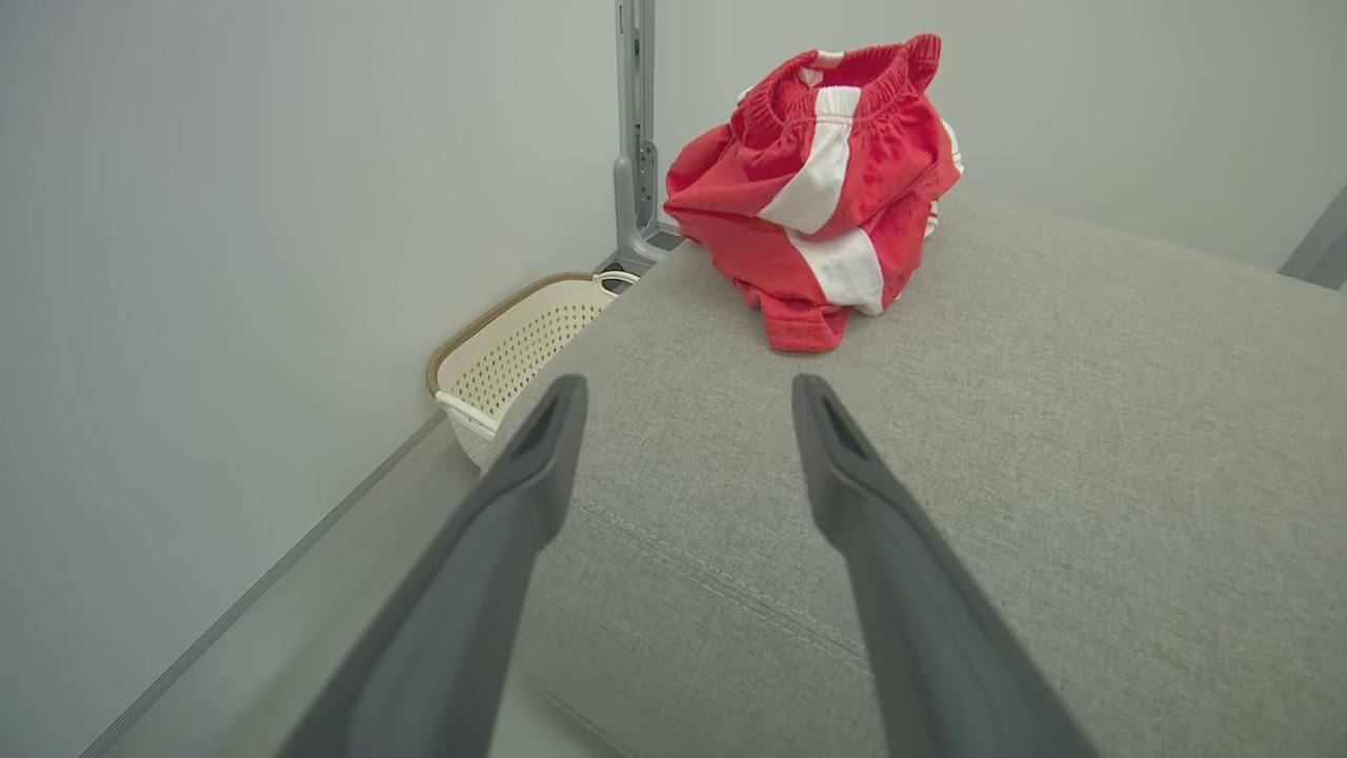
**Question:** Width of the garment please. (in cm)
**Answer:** 15.5

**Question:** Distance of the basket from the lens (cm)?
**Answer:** 71.6

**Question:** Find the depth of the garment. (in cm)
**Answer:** 26.0

